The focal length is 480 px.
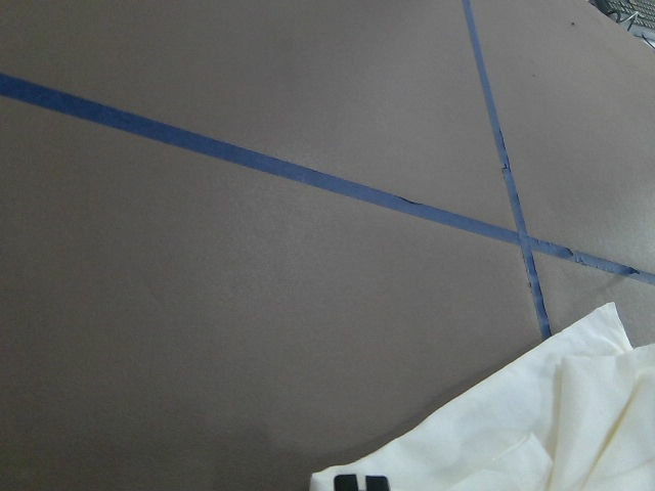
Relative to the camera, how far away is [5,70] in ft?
0.608

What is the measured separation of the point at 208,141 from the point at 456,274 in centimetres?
15.2

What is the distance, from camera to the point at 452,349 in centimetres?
24.5

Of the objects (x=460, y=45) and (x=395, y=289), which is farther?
(x=460, y=45)

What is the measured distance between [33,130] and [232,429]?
0.447 feet

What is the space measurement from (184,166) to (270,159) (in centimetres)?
4.4

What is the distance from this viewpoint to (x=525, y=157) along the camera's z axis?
14.33 inches

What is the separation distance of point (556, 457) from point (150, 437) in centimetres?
19.8

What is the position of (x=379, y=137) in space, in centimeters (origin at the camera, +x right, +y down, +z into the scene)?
(3.0, -6.6, 28.4)

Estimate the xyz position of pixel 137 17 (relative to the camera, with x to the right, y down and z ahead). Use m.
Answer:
(-0.092, -0.111, 0.229)

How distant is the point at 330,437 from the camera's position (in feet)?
0.631

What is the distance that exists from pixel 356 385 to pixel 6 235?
0.146 metres

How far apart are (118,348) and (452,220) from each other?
0.651 feet

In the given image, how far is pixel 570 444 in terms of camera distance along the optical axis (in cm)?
24.8

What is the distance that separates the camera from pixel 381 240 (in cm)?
25.1

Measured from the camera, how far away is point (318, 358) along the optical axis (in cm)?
20.4

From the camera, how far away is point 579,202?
380 mm

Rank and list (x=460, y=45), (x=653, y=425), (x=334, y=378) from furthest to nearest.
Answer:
(x=460, y=45), (x=653, y=425), (x=334, y=378)

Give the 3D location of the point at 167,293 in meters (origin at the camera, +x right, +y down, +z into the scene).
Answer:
(-0.062, 0.017, 0.182)

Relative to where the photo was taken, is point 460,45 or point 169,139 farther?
point 460,45

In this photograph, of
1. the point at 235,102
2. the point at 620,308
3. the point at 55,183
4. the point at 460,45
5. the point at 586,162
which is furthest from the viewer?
the point at 586,162

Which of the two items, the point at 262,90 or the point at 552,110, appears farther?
the point at 552,110

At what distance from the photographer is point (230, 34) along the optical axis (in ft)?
0.840
